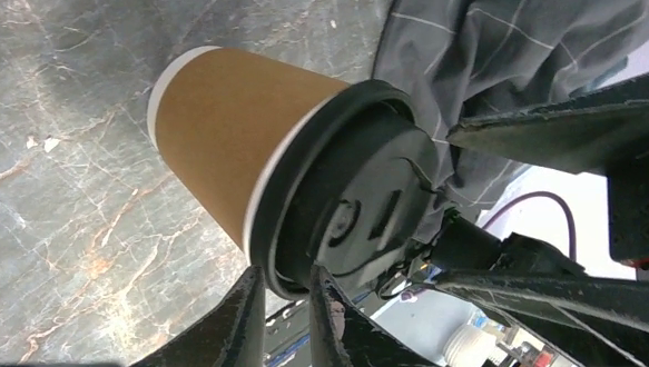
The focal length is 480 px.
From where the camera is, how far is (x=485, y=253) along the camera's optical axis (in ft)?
1.67

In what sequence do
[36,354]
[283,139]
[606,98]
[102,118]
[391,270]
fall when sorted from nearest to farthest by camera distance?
[283,139] → [606,98] → [102,118] → [36,354] → [391,270]

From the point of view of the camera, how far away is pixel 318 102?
15.6cm

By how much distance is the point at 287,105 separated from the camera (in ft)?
0.53

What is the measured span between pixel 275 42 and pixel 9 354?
20.3 centimetres

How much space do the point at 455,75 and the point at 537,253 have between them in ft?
0.69

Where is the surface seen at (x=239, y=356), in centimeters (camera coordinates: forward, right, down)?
(7.9, -1.4, 2.9)

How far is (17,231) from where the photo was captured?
0.19m

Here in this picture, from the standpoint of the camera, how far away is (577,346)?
0.18m

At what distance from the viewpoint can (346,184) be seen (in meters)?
0.15

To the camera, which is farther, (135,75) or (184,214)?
(184,214)

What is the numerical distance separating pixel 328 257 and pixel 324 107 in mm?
50

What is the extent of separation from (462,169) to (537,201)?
44.3cm

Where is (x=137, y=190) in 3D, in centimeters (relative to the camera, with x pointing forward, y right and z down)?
(22.9, -9.1, 0.4)

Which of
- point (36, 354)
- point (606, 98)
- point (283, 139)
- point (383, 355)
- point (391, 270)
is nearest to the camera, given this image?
point (383, 355)

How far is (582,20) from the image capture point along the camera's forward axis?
13.51 inches

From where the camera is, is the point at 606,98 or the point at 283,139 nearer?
the point at 283,139

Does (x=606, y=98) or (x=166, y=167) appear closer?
(x=606, y=98)

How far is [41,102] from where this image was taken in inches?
6.97

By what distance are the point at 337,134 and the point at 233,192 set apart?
40 mm

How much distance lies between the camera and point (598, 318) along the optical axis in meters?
0.17

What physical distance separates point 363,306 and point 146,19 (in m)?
0.38

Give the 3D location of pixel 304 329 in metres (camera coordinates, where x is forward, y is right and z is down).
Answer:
(0.440, -0.019, 0.136)
